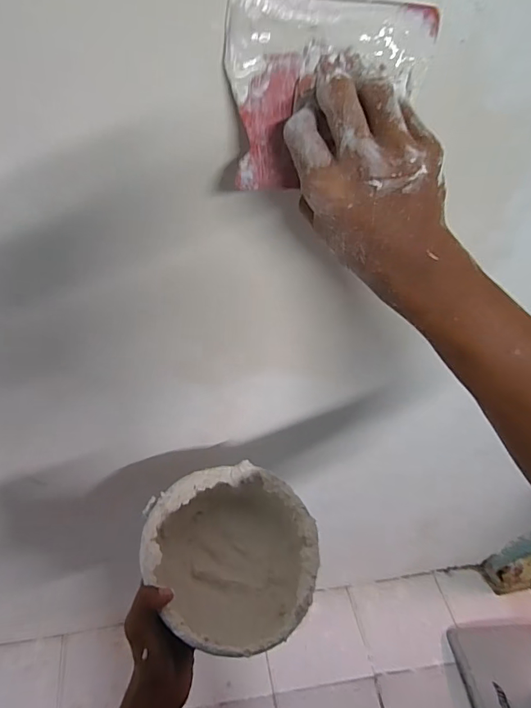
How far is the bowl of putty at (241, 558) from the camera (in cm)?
47.3
